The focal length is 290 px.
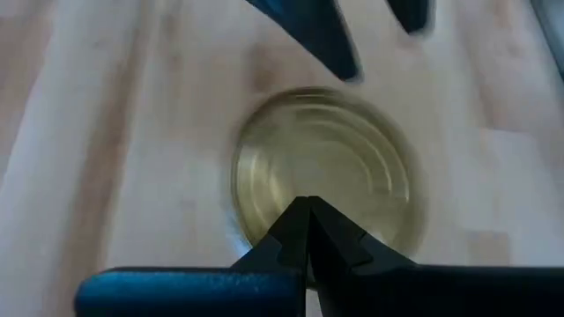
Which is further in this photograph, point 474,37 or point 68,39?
point 474,37

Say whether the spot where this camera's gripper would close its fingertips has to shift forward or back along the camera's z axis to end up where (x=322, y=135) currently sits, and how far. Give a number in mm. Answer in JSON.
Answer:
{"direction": "forward", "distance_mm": 49}

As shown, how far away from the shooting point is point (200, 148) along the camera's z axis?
0.140m

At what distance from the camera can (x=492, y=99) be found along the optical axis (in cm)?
20.9

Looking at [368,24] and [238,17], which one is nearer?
[238,17]

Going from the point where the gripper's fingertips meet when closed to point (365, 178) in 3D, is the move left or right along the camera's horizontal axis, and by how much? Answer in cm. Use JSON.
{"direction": "right", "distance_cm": 3.5}

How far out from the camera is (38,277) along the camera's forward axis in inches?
4.22

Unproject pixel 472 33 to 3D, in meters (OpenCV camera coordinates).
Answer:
(0.154, -0.104, 0.231)

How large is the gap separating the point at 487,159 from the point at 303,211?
0.535 ft

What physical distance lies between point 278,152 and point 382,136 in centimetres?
6.6

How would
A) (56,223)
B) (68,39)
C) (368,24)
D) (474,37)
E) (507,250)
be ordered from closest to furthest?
(56,223), (68,39), (507,250), (368,24), (474,37)

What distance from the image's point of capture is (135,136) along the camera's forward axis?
13.4 cm

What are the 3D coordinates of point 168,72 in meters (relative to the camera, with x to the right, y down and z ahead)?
(-0.060, -0.047, 0.149)

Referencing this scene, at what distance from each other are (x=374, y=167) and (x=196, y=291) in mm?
141

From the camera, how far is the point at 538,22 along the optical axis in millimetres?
262

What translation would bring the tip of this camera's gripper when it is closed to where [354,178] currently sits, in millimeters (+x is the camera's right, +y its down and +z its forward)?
(28, -10, 46)

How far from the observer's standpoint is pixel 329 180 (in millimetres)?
151

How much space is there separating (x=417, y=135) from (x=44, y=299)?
20.0 centimetres

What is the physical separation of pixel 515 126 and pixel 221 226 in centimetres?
21.9

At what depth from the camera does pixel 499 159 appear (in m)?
0.191

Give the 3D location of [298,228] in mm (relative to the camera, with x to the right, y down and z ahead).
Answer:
(4, 18, 77)

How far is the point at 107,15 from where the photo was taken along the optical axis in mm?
151

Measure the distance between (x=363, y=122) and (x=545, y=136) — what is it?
155 millimetres

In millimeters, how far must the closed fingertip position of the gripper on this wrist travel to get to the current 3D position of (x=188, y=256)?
58

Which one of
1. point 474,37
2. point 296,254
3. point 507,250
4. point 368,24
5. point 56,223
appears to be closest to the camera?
point 296,254

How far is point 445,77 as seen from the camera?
0.204 metres

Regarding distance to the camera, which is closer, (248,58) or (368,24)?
(248,58)
